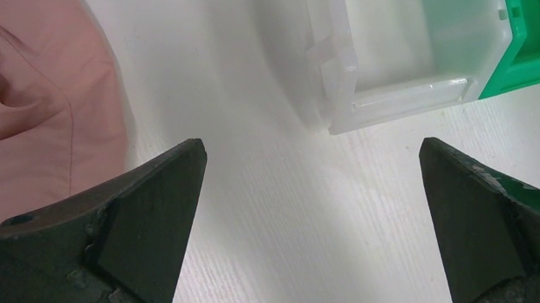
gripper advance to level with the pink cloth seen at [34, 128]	4.4 centimetres.
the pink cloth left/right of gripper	Left.
